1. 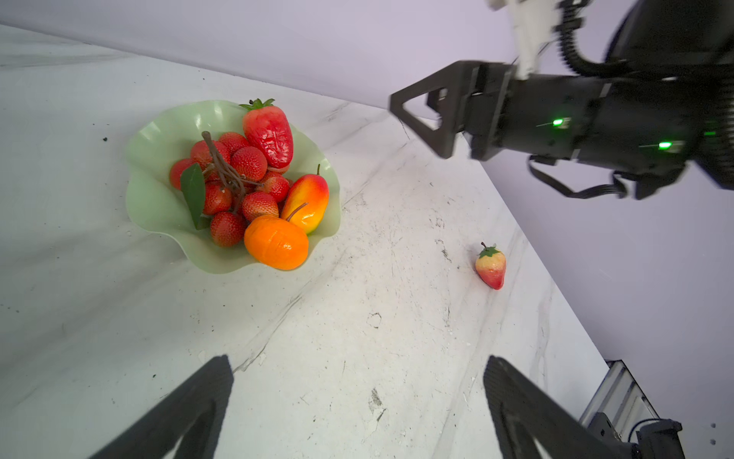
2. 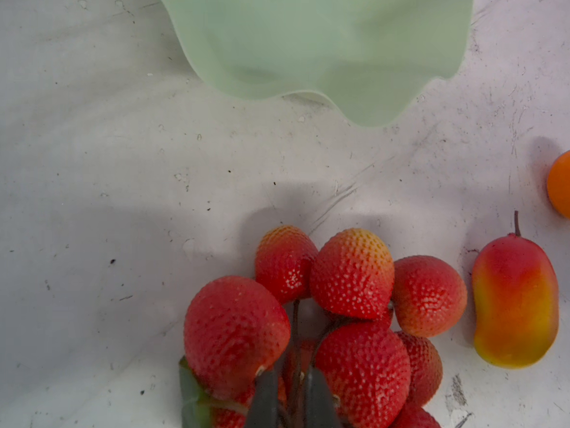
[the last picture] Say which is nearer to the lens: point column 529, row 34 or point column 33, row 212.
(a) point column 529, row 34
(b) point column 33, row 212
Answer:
b
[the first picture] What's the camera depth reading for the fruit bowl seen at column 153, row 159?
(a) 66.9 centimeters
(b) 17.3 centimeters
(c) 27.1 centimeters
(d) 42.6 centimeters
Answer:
c
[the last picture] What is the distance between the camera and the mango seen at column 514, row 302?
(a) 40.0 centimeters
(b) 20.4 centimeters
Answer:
b
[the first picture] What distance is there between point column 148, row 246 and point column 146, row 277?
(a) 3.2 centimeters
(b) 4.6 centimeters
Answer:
a
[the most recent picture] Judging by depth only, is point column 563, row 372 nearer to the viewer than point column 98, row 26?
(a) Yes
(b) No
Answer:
b
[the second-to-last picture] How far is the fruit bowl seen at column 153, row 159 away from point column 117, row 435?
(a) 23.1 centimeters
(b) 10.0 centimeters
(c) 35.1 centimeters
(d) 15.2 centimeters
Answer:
a
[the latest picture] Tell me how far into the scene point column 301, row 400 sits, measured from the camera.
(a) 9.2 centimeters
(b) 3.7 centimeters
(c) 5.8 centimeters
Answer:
a
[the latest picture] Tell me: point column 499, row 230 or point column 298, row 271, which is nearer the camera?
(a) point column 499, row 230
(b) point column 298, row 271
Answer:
b
